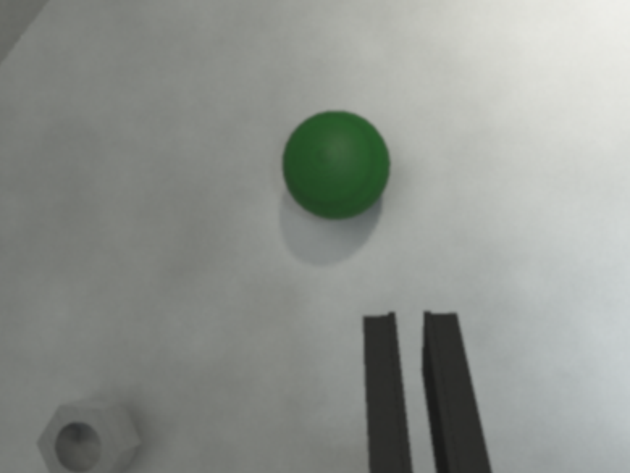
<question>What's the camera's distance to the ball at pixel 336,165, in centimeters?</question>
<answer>24.8</answer>
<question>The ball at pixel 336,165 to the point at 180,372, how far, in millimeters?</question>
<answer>113</answer>
